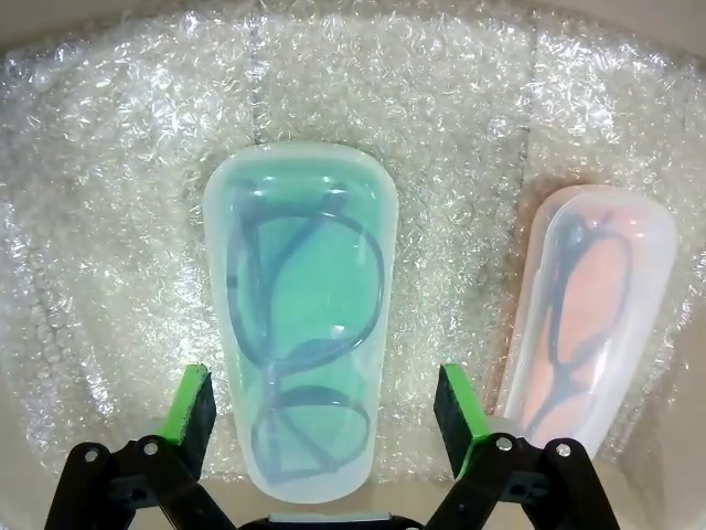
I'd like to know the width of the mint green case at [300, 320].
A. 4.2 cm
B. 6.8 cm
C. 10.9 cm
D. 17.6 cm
B
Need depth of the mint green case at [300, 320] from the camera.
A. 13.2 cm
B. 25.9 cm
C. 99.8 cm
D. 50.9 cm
A
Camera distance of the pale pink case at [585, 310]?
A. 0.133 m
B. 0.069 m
A
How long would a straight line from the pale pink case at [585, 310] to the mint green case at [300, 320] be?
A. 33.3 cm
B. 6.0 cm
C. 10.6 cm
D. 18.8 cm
C
